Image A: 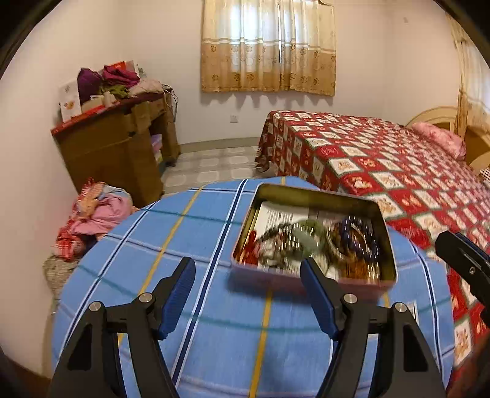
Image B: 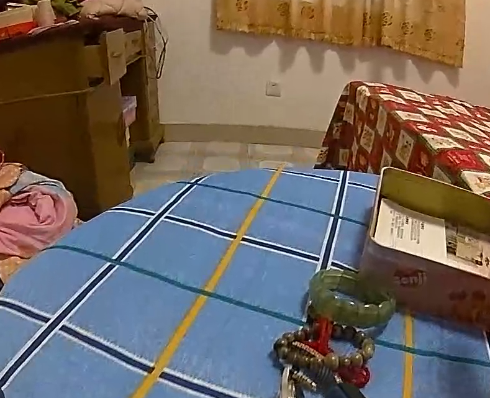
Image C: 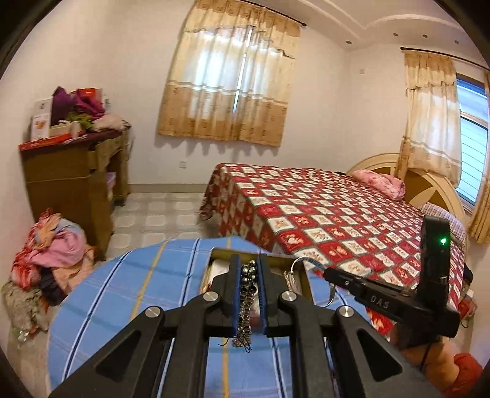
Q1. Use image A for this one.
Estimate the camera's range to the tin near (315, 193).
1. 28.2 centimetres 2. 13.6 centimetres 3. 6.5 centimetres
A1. 1

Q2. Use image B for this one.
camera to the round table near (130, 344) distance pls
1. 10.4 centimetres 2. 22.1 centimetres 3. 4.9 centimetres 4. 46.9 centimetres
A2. 2

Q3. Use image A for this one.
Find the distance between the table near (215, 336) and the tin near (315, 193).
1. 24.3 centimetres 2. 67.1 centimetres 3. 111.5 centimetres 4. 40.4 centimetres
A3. 1

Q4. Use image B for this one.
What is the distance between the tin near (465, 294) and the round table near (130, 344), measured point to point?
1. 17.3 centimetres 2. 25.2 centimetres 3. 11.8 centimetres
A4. 2

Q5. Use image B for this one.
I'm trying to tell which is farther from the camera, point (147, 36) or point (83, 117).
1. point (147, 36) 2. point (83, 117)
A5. 1

